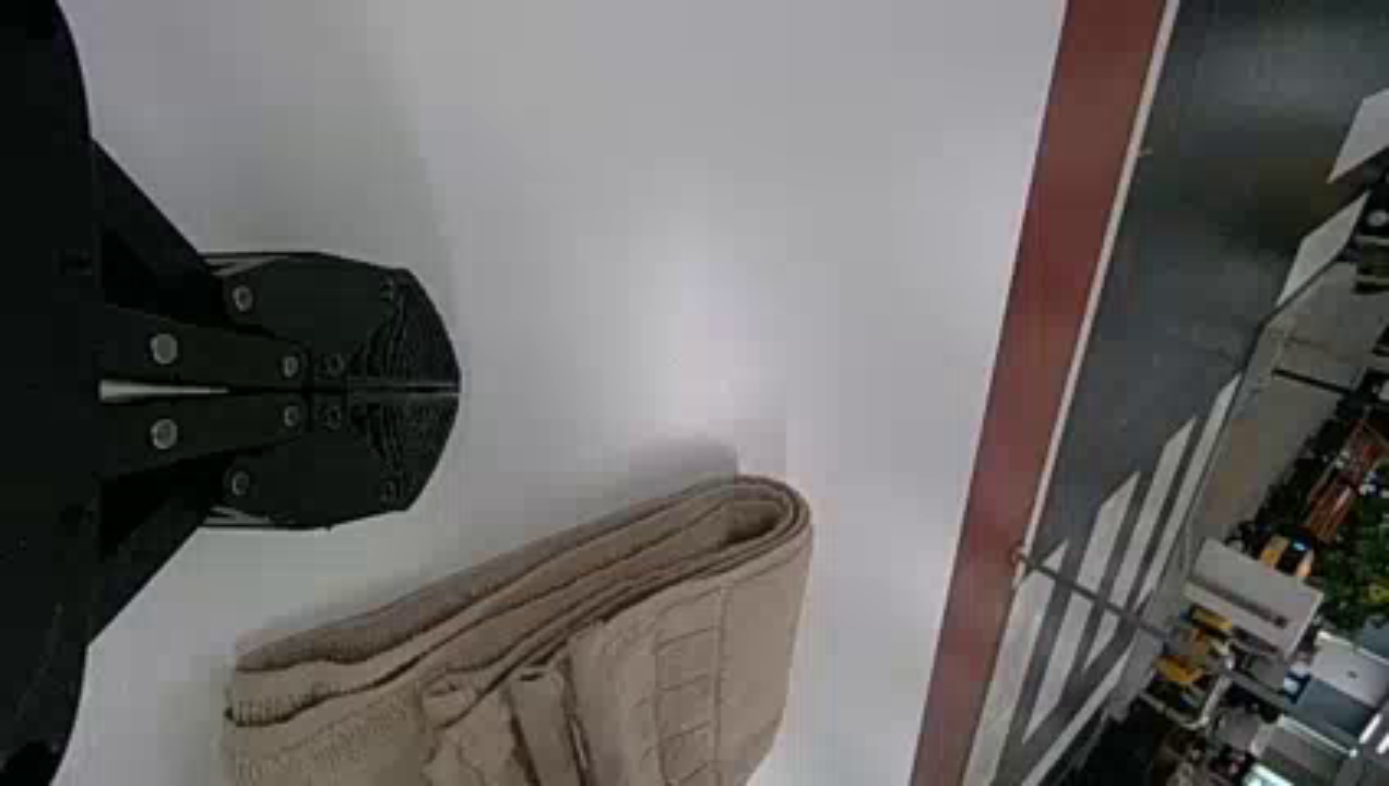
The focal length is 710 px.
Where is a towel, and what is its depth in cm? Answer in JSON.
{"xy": [689, 653], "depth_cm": 30.3}
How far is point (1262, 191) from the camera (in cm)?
400.8
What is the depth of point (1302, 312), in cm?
594.5
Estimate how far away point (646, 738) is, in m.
0.307
